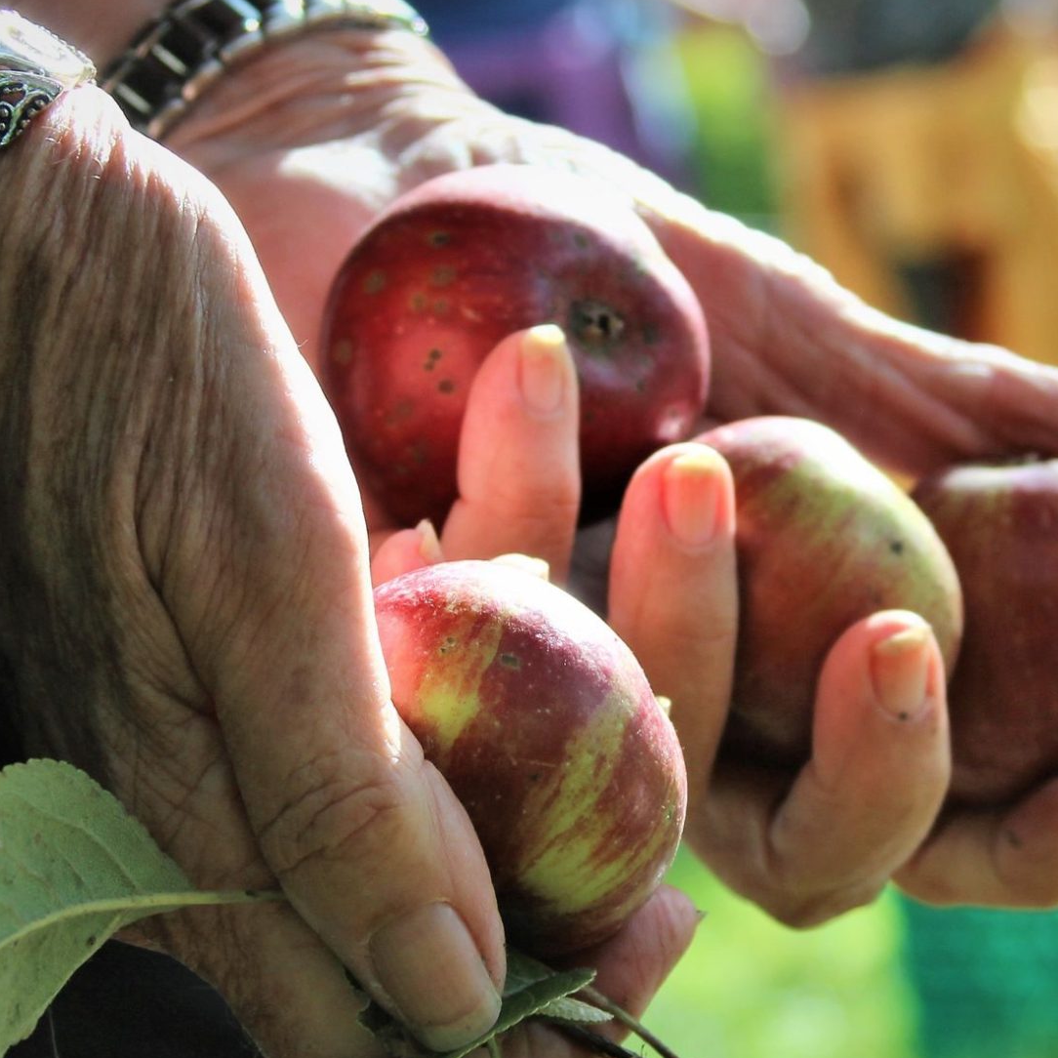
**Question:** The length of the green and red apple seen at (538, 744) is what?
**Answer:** 6.6 cm.

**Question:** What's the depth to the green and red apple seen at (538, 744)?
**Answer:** 57.9 cm.

